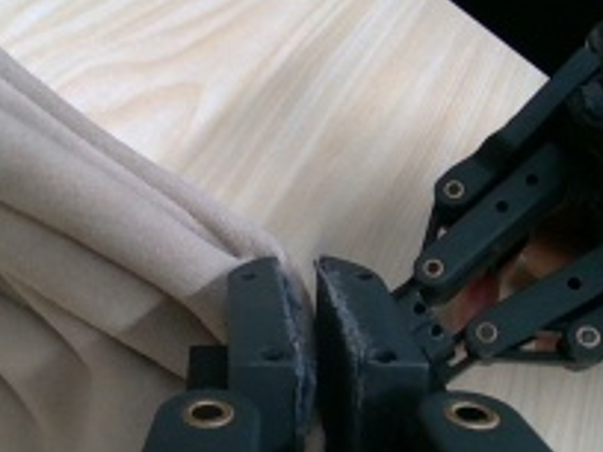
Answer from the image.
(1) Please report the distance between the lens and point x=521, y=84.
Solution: ~39.0 centimetres
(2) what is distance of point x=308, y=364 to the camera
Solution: ~9.5 centimetres
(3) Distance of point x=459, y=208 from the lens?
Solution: ~17.8 centimetres
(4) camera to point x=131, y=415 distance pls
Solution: ~12.1 centimetres
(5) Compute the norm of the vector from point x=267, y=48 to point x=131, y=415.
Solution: ~19.8 centimetres
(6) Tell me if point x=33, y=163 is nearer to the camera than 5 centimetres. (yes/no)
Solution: no
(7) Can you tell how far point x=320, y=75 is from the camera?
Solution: ~29.1 centimetres
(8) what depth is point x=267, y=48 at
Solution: ~28.3 centimetres
